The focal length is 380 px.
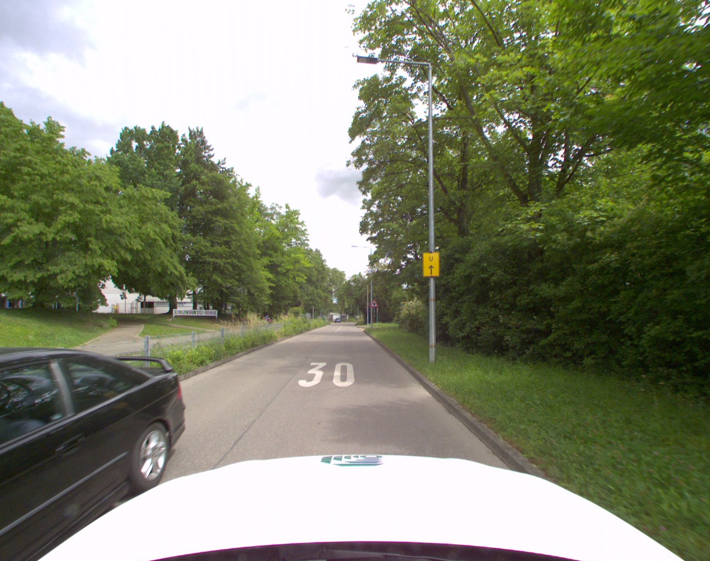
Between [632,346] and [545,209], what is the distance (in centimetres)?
311

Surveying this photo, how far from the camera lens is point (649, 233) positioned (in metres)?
6.47

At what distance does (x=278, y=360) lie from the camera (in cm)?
1250

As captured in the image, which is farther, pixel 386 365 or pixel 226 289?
pixel 226 289

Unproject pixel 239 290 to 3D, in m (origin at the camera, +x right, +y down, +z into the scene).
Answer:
(-11.16, 0.99, 35.92)

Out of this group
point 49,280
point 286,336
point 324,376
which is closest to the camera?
point 324,376

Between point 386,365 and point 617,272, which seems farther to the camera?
point 386,365

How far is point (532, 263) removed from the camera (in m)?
9.07

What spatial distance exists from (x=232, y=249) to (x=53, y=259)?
70.3 feet

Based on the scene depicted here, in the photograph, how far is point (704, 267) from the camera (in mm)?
4618

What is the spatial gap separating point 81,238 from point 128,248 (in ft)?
12.8

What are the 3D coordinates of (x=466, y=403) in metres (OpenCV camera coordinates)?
(1.66, 1.81, 5.55)

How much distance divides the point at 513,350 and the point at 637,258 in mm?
4022

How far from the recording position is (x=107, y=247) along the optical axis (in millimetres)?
20841

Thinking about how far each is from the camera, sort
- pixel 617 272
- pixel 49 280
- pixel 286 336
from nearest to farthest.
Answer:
pixel 617 272 < pixel 49 280 < pixel 286 336

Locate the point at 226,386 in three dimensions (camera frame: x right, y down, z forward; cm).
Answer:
(-277, 223, 784)

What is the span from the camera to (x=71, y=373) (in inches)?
111

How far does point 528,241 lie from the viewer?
8.53 m

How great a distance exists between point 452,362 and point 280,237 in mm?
45477

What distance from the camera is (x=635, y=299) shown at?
611 centimetres

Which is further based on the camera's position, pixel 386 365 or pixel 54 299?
pixel 54 299

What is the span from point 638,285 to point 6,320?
22.7m

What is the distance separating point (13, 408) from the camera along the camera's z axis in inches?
101
